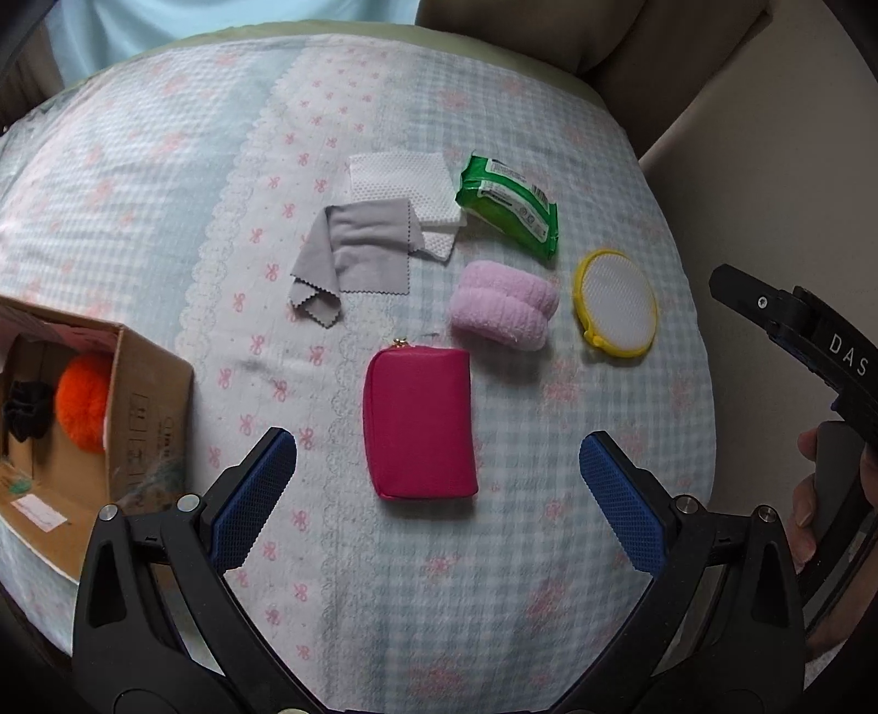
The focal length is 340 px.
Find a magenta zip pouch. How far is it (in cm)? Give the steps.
Pixel: (420, 423)
Edges: (413, 345), (423, 499)
Size in the image = √((423 − 413)² + (499 − 345)²) = 154 px
Actual size ≈ 9.7 cm
Distance from the camera = focal length × actual size / size in the image = 340 × 9.7 / 154 = 21.4 cm
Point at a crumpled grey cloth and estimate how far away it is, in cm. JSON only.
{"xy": [357, 255], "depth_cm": 26.6}
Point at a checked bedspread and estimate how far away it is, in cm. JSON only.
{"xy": [549, 549], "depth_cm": 22.3}
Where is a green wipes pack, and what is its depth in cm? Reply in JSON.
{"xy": [508, 203], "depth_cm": 26.9}
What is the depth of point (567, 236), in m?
0.32
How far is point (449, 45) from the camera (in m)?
0.40
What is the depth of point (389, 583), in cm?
19.6
